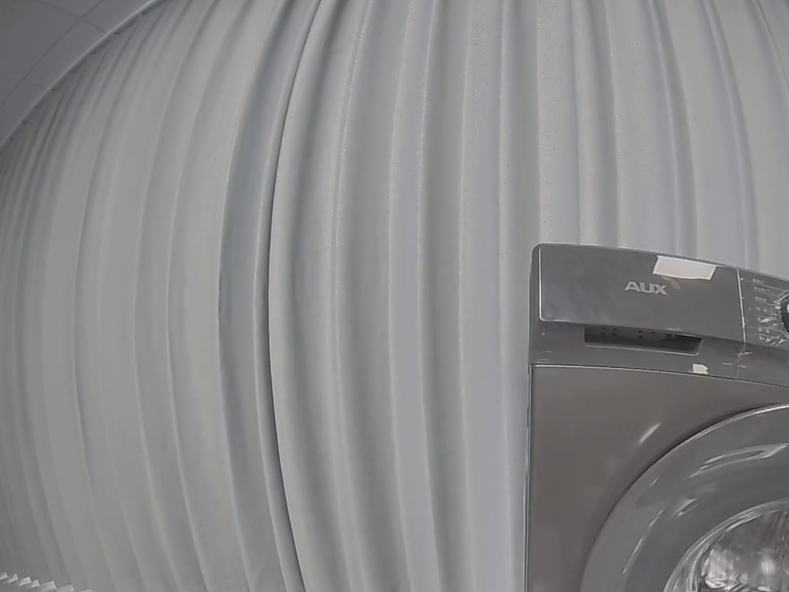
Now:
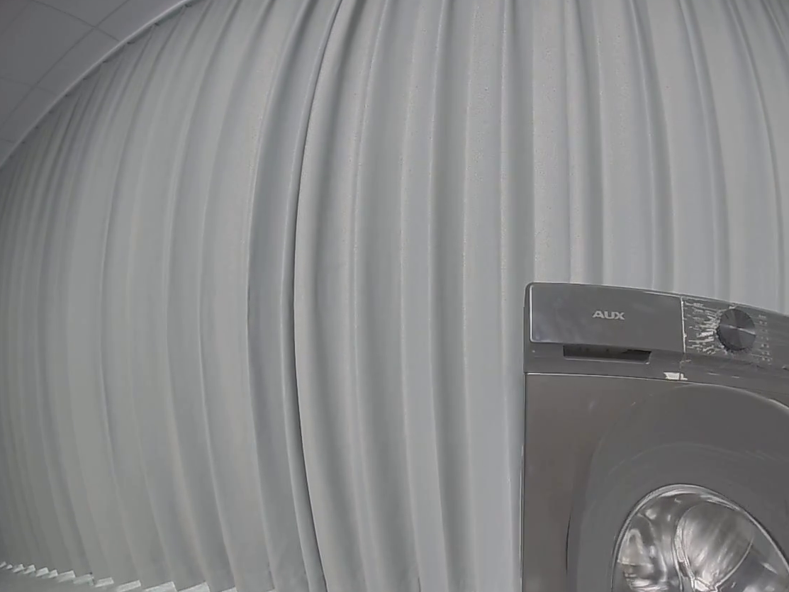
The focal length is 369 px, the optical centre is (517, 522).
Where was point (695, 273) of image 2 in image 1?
[721, 260]
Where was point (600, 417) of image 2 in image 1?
[633, 426]
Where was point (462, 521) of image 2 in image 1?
[457, 538]
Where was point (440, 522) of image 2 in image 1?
[432, 540]
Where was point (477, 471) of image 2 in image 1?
[474, 482]
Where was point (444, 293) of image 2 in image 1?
[436, 278]
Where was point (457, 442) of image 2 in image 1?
[451, 449]
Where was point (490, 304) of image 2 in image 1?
[489, 291]
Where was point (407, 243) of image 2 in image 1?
[396, 223]
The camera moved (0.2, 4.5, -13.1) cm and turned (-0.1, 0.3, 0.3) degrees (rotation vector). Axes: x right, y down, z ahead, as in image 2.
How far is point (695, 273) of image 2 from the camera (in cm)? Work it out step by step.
Same point in image 1: (721, 260)
Lens distortion: too large to triangulate
Depth by eye: about 87.0 cm
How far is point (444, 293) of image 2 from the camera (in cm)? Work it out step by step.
Same point in image 1: (436, 278)
Lens distortion: too large to triangulate
Depth by eye: about 89.3 cm
